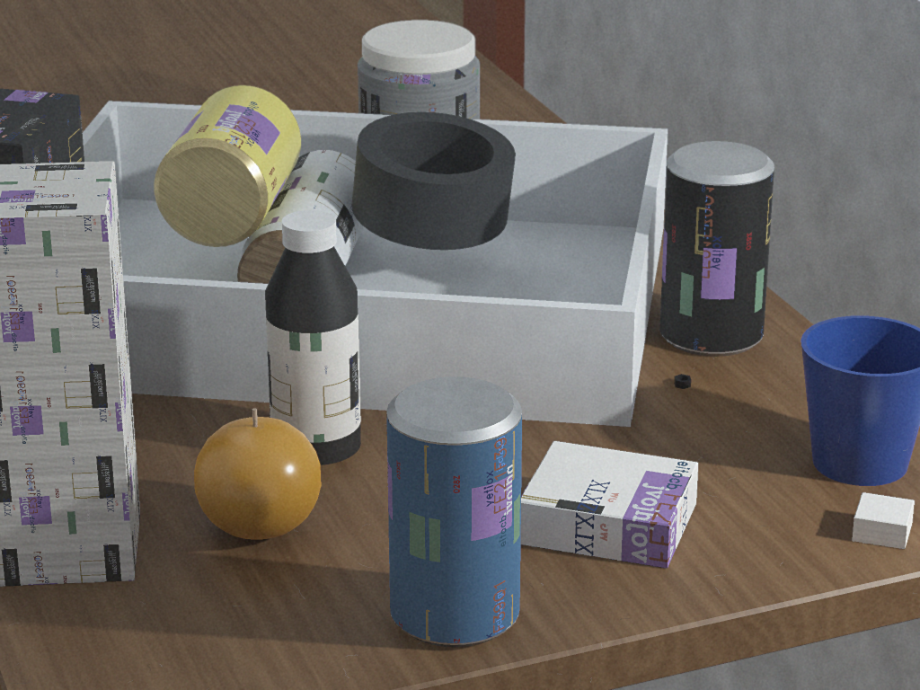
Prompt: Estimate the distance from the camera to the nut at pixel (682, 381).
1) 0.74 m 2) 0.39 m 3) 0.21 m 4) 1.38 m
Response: 4

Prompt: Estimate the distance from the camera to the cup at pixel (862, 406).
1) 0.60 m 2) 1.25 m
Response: 2

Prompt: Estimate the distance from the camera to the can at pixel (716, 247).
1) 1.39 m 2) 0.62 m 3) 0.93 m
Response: 1

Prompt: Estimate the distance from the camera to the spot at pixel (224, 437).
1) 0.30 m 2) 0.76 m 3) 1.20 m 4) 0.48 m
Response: 3

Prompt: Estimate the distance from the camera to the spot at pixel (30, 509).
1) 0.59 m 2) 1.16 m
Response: 2

